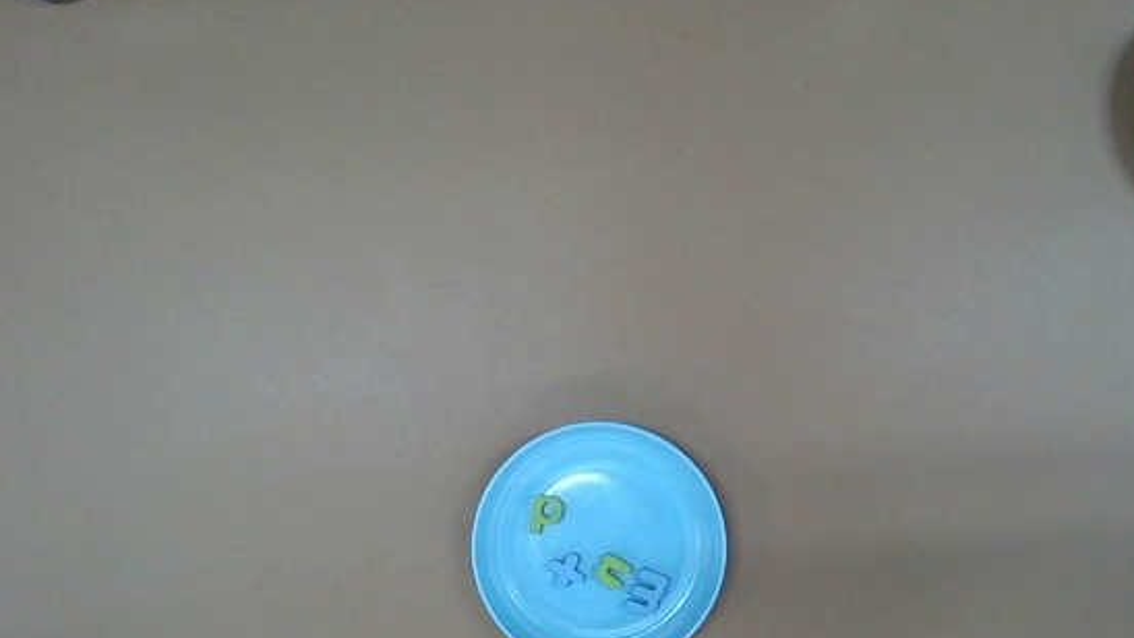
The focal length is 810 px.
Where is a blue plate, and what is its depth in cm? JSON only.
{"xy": [597, 539], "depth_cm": 64.6}
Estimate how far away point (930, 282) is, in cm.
64.9
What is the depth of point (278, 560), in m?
0.650
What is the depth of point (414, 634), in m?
0.653
